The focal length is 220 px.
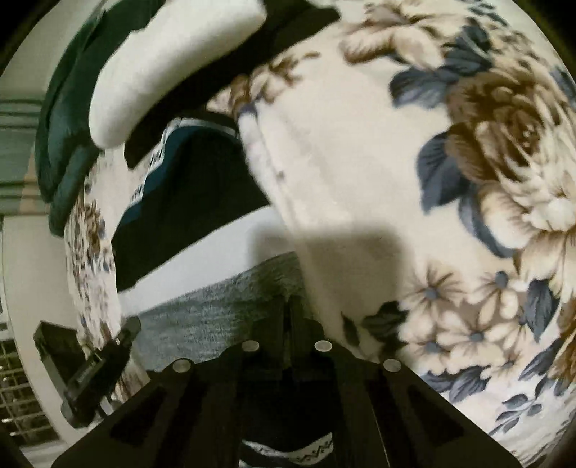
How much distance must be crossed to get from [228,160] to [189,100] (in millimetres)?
123

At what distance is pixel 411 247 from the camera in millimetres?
126

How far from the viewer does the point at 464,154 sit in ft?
0.335

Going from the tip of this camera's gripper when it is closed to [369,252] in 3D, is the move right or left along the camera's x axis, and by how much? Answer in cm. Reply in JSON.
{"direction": "right", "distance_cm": 5.3}

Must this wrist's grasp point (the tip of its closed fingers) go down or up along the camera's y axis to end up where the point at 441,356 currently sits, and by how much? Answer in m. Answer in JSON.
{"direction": "down", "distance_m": 0.044}

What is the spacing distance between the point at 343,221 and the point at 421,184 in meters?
0.059

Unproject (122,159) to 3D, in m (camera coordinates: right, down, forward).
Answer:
(-0.309, -0.159, 0.311)

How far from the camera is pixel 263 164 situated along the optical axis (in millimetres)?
170

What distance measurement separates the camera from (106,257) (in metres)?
0.354

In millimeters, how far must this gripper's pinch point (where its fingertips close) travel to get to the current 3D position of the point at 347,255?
51

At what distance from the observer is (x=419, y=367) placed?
122mm

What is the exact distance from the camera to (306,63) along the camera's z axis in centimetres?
14.7

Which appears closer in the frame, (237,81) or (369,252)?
(369,252)

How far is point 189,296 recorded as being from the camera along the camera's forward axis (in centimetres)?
18.1

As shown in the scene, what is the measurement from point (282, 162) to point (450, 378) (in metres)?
0.214

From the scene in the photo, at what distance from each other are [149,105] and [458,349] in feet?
1.214

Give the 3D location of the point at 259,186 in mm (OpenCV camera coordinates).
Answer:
(-22, -45, 170)

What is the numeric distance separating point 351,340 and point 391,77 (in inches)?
7.85

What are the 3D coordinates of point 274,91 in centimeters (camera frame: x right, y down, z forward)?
(-1.1, -13.5, 16.3)

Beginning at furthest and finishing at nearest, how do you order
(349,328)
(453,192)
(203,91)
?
(203,91), (349,328), (453,192)

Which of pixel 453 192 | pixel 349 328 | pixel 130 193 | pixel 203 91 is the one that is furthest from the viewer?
pixel 130 193

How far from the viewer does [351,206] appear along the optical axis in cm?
14.2

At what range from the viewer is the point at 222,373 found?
64 millimetres

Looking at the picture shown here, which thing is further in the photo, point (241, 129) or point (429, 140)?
point (241, 129)

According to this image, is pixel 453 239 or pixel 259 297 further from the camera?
pixel 259 297

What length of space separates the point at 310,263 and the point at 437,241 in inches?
3.51

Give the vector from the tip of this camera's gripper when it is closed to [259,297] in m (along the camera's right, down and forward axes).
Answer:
(-0.021, 0.003, 0.029)
